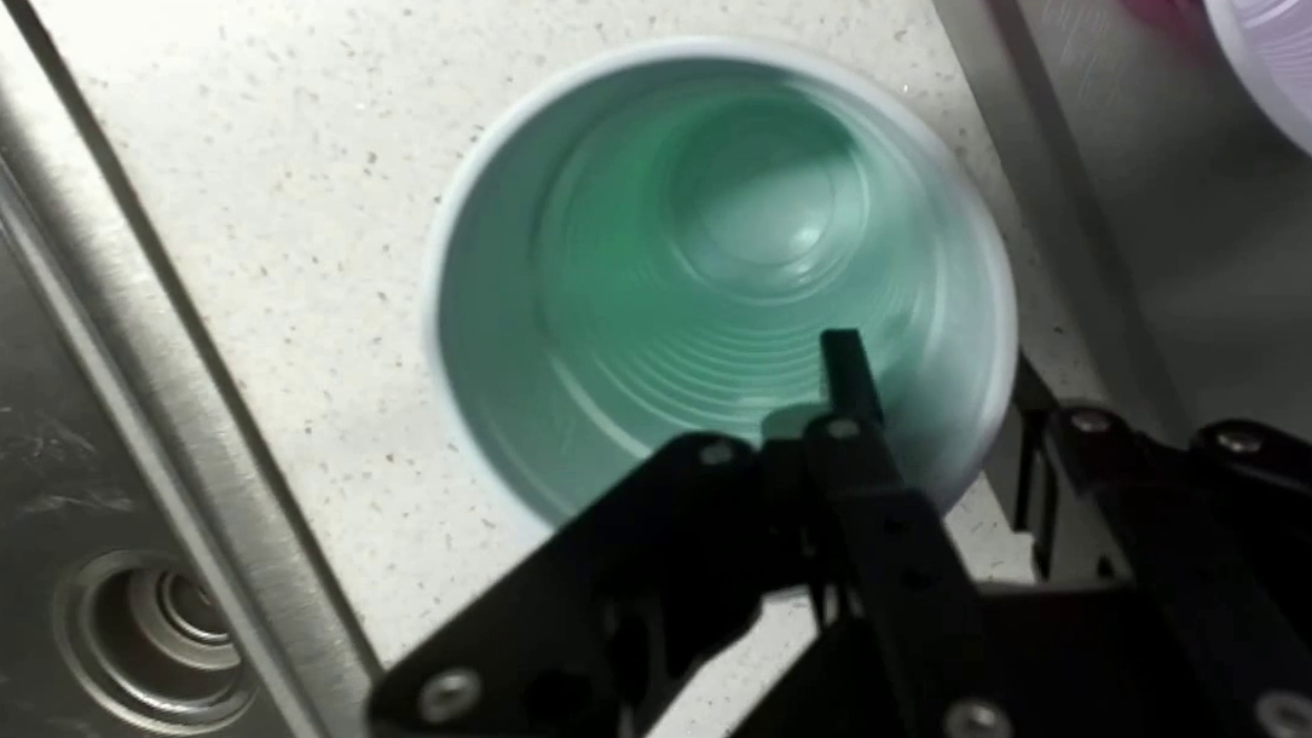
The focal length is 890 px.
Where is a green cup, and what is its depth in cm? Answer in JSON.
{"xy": [709, 203], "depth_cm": 22.7}
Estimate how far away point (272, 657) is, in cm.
29.8
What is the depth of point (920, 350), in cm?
17.4
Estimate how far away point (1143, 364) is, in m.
0.246
